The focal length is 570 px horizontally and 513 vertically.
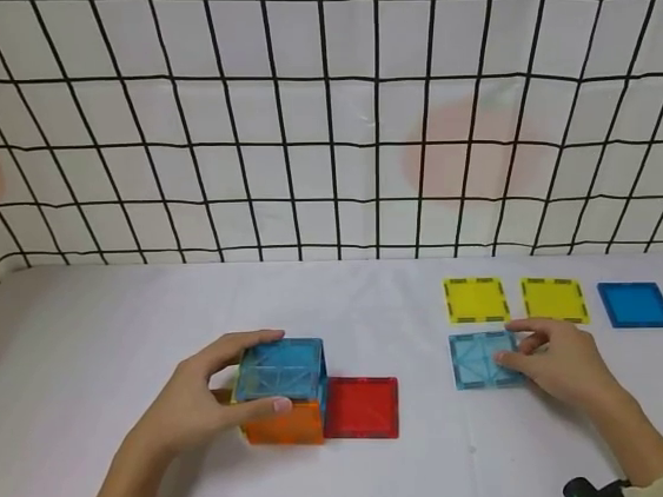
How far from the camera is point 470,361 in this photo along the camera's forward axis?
24.56 inches

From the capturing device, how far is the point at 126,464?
0.471 meters

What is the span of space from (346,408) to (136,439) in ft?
0.685

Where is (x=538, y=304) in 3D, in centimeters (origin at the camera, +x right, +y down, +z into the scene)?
(25.6, 7.8, 68.2)

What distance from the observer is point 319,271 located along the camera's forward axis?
0.754 m

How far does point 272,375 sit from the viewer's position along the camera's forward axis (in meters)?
0.544

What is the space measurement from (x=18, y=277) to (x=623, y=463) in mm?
740

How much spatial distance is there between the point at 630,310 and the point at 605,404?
0.226 m

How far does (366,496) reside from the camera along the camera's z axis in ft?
1.710

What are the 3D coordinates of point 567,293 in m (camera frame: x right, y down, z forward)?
(0.295, 0.064, 0.689)

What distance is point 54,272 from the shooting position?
77.4 cm

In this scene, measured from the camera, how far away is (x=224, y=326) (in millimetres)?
709

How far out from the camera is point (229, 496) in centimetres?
52.9

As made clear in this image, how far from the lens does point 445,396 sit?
0.594 metres

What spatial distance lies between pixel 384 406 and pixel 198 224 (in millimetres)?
350

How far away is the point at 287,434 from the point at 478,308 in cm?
28.6

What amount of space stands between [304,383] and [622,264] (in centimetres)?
46.2

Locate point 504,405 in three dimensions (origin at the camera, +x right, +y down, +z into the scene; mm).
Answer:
(183, 184, 582)
